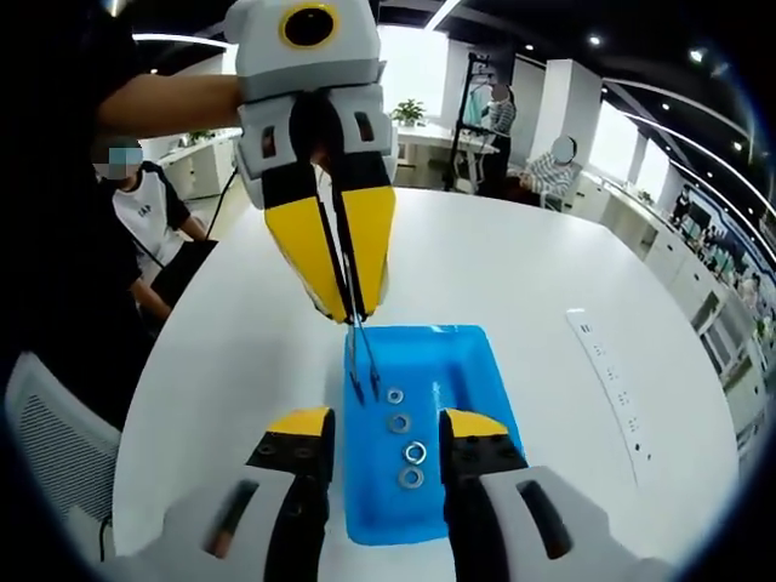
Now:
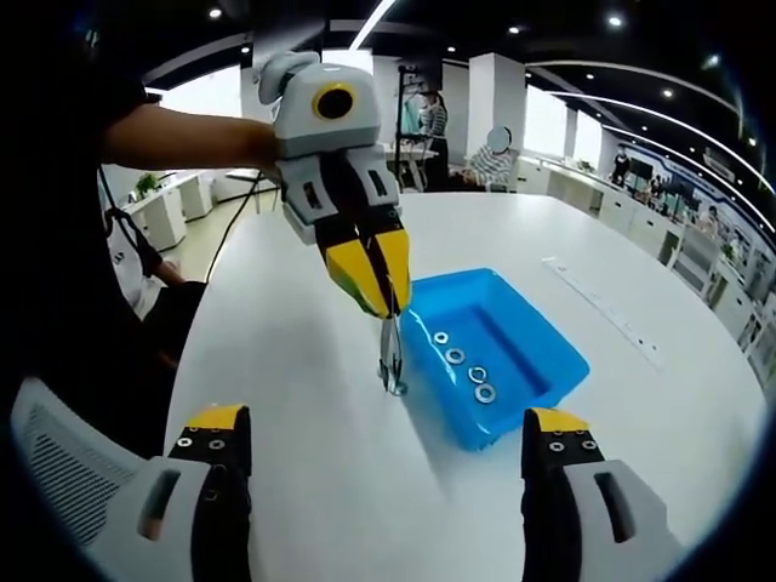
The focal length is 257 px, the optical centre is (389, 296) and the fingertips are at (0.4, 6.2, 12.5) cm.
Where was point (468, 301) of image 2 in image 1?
[446, 358]
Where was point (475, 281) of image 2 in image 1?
[460, 340]
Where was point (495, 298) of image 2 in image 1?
[474, 363]
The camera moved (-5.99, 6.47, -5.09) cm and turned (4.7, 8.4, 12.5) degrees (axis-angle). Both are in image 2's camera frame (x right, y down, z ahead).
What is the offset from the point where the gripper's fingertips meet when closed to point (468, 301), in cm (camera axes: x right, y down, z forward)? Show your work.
Match in image 1: (446, 358)
Lens distortion: small
Corrected for the turn = (446, 358) rotated by (-4.7, -8.4, -12.5) degrees = (423, 369)
Parallax in y = 369 - 301 = 68 px
Pixels from centre = 369 - 296 = 73 px
Depth = (focal length * move down - pixels from centre * move ahead) / parallax = (257 * 6.47 - 73 * (-5.09)) / 68 = (1662.79 - (-371.57)) / 68 = 2034.36 / 68 = 29.9 cm
Right of the camera: about 9.6 cm
Down from the camera: about 0.5 cm
From the fingertips = (right, down, depth) - fingertips = (9.6, 0.5, 29.9) - (0.4, 6.2, 12.5) = (9.2, -5.7, 17.4) cm
Between the fingers? no
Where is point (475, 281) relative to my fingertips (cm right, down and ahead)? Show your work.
Match in image 1: (460, 340)
Lens distortion: small
Corrected for the turn = (460, 340) rotated by (-4.7, -8.4, -12.5) degrees = (432, 348)
Parallax in y = 348 - 281 = 67 px
Pixels from centre = 348 - 296 = 52 px
Depth = (focal length * move down - pixels from centre * move ahead) / parallax = (257 * 6.47 - 52 * (-5.09)) / 67 = (1662.79 - (-264.68)) / 67 = 1927.47 / 67 = 28.8 cm
Right of the camera: about 10.1 cm
Down from the camera: about -1.7 cm
From the fingertips = (right, down, depth) - fingertips = (10.1, -1.7, 28.8) - (0.4, 6.2, 12.5) = (9.7, -7.9, 16.3) cm
Between the fingers? no
